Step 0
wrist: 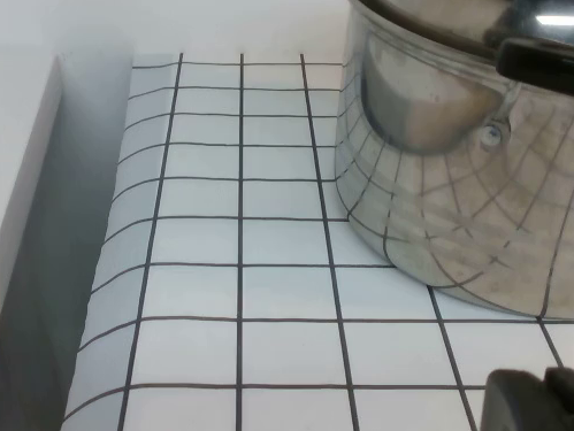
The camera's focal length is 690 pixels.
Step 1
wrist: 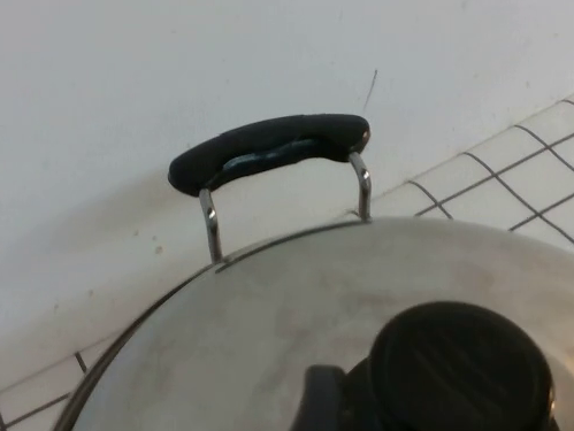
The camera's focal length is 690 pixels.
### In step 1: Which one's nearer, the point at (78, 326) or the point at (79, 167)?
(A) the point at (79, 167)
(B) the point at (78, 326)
(A) the point at (79, 167)

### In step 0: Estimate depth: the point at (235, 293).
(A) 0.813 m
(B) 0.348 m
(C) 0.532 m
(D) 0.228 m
(B) 0.348 m

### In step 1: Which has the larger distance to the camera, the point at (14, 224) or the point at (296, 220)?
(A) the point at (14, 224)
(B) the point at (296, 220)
(B) the point at (296, 220)

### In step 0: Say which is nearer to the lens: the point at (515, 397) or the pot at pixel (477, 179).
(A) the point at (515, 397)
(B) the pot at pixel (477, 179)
(A) the point at (515, 397)

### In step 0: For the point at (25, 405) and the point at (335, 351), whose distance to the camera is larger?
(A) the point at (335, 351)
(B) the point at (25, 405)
(B) the point at (25, 405)

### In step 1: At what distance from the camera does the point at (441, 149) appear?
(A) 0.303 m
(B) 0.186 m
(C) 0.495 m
(C) 0.495 m

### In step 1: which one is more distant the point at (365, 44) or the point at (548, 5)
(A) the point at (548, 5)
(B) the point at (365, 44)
(A) the point at (548, 5)

